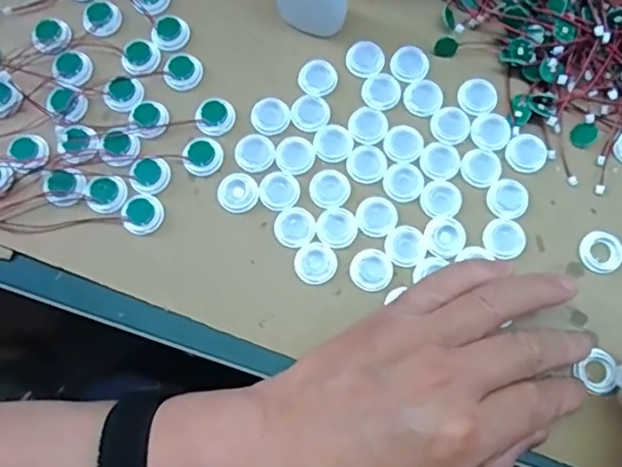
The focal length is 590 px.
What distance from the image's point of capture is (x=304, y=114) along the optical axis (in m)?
0.343

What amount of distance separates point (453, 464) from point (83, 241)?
0.225 m

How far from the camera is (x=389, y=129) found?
342 mm

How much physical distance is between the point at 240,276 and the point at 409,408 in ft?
0.401

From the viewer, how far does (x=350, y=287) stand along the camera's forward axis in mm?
320

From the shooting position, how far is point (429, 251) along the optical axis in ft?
1.054

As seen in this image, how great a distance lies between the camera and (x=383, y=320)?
0.925 ft

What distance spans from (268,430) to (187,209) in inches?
5.21

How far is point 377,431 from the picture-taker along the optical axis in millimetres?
250

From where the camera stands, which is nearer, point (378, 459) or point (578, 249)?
point (378, 459)

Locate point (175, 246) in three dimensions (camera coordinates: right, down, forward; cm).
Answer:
(-7.6, 0.7, 33.0)

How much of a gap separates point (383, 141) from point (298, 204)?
62 mm

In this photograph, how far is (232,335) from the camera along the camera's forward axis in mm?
320

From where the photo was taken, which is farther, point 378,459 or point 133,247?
point 133,247

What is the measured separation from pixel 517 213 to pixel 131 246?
0.711 ft

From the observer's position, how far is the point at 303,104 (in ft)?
1.131

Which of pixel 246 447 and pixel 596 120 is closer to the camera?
pixel 246 447

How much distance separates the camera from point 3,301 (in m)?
0.827

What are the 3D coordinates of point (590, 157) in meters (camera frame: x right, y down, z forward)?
(0.161, -0.044, 0.332)

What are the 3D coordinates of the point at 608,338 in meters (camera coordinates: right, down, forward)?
(0.159, 0.056, 0.309)

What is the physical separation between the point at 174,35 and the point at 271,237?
5.50 inches
